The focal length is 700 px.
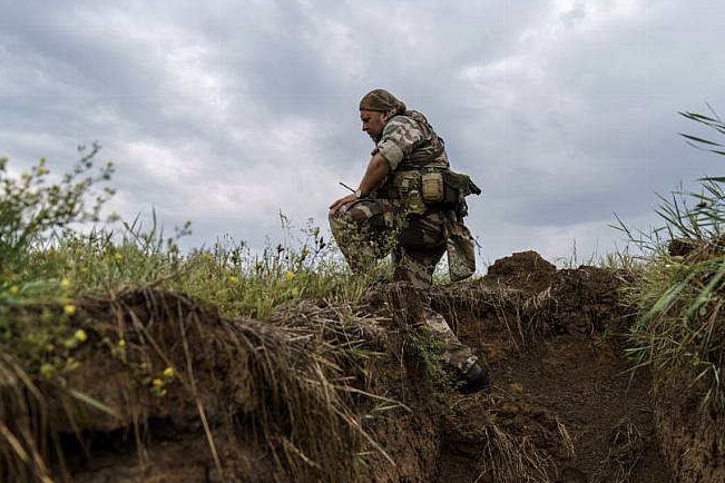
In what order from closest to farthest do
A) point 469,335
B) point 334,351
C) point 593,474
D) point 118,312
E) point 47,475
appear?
point 47,475
point 118,312
point 334,351
point 593,474
point 469,335

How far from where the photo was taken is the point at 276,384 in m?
2.34

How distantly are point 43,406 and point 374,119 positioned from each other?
169 inches

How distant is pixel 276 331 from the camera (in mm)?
2587

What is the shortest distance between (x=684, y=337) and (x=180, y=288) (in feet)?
7.30

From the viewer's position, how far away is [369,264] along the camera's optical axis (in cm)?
430

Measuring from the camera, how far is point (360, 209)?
5.12 metres

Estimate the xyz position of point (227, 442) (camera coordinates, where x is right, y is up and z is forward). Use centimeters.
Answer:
(-42, -63, 220)

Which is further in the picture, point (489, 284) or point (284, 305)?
point (489, 284)

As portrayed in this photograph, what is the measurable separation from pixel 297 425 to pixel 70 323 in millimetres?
840

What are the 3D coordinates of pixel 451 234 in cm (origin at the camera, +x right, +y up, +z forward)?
(70, 6, 548)

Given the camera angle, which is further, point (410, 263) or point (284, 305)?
point (410, 263)

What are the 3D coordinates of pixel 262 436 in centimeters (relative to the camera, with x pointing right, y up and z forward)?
(-34, -66, 237)

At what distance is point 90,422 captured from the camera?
1.83m

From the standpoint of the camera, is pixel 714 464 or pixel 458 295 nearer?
pixel 714 464

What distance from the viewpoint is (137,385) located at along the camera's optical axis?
1996 mm

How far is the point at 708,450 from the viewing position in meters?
3.33

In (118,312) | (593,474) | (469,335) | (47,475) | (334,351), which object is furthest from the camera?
(469,335)

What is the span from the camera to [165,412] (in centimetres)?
204

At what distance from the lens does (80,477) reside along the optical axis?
1.86 meters

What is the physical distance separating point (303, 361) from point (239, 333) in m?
0.31

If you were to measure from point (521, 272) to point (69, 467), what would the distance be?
4712 mm

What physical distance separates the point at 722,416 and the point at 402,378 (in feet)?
5.14
